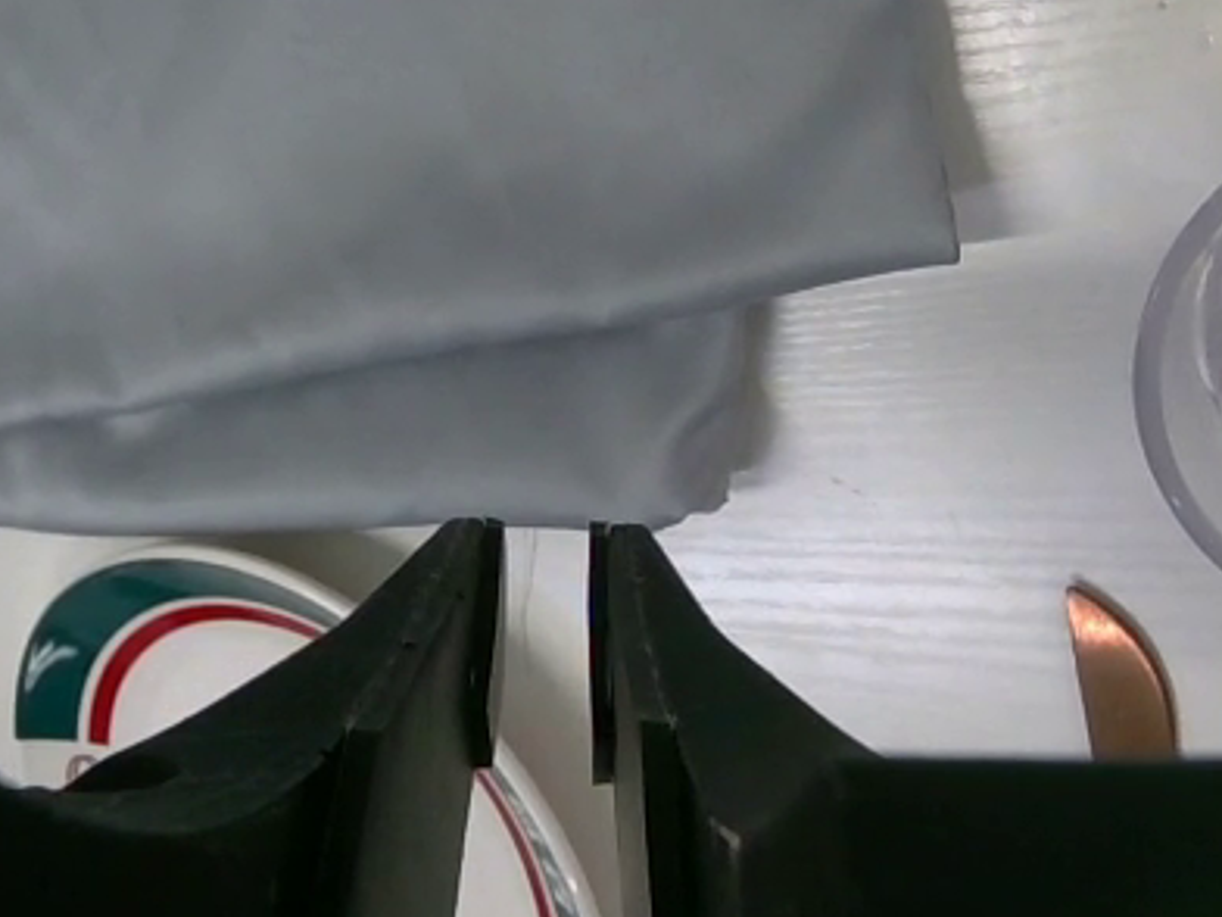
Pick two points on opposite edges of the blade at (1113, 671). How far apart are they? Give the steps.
Actual size: about 1.4 cm
Endpoints: (1081, 677), (1161, 664)
Apparent size = sqrt((1161 - 1081)^2 + (677 - 664)^2) = 81 px
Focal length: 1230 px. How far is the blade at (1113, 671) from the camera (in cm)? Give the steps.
Distance from the camera = focal length * actual size / apparent size = 1230 * 1.4 / 81 = 21.3 cm
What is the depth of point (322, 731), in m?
0.084
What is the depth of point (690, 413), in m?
0.238
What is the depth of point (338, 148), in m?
0.259
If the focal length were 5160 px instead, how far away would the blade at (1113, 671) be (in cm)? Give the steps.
Distance from the camera = focal length * actual size / apparent size = 5160 * 1.4 / 81 = 89.2 cm
